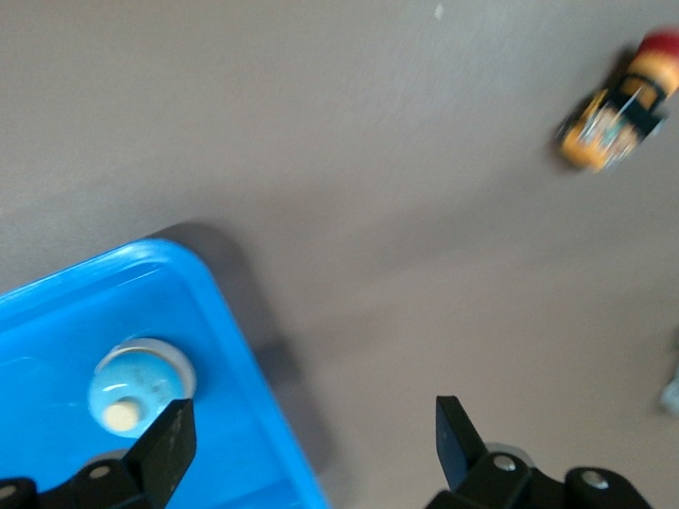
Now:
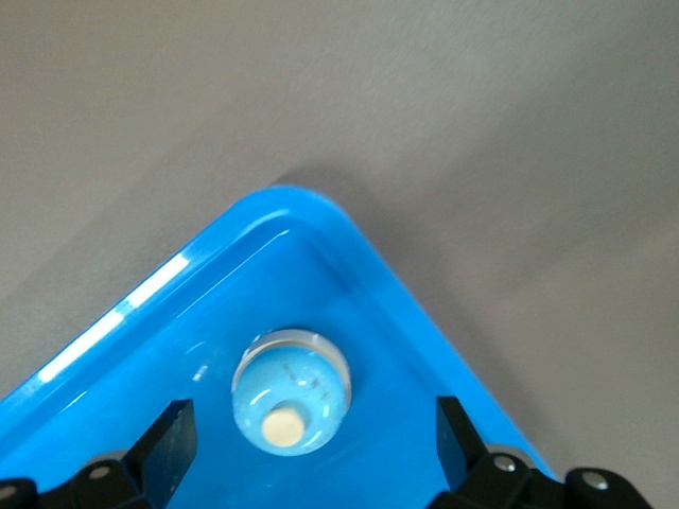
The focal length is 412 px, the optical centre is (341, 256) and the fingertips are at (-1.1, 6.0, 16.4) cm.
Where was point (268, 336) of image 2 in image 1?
[135, 341]
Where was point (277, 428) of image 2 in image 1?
[116, 416]
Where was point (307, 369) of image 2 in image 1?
[154, 376]
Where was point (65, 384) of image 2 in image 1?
out of view
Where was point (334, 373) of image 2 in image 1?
[176, 383]
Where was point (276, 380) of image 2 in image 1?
[125, 380]
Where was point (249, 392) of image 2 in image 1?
[104, 382]
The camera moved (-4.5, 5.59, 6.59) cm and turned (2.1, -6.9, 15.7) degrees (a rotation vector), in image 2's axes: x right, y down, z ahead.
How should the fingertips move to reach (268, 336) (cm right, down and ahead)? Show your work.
Same point in image 1: (135, 341)
Lens distortion: small
With the camera's turn undone = (135, 341) rotated by (-2.1, 6.9, -15.7) degrees = (222, 397)
Parallax in y = 397 − 336 = 61 px
Pixels from centre = 397 − 256 = 141 px
Depth = (focal length × move down − pixels from centre × move ahead) / parallax = (412 × 5.59 − 141 × 6.59) / 61 = (2303.08 − 929.19) / 61 = 1373.89 / 61 = 22.5 cm
Right of the camera = (x − centre x) × depth / focal length = (268 − 341) × 22.5 / 412 = -4.0 cm
Down from the camera = (y − centre y) × depth / focal length = (336 − 256) × 22.5 / 412 = 4.4 cm
From the fingertips = (right, down, depth) − fingertips = (-4.0, 4.4, 22.5) − (-1.1, 6.0, 16.4) = (-2.9, -1.6, 6.1) cm
Between the fingers? no
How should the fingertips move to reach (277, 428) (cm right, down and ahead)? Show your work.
Same point in image 1: (116, 416)
Lens distortion: small
With the camera's turn undone = (116, 416) rotated by (-2.1, 6.9, -15.7) degrees = (224, 472)
Parallax in x = 224 − 277 = -53 px
Pixels from centre = 224 − 341 = -117 px
Depth = (focal length × move right − pixels from centre × move ahead) / parallax = (412 × (-4.5) − (-117) × 6.59) / (-53) = (-1854 − (-771.03)) / (-53) = -1082.97 / (-53) = 20.4 cm
Right of the camera = (x − centre x) × depth / focal length = (277 − 341) × 20.4 / 412 = -3.2 cm
Down from the camera = (y − centre y) × depth / focal length = (428 − 256) × 20.4 / 412 = 8.5 cm
From the fingertips = (right, down, depth) − fingertips = (-3.2, 8.5, 20.4) − (-1.1, 6.0, 16.4) = (-2.1, 2.5, 4.0) cm
Between the fingers? no
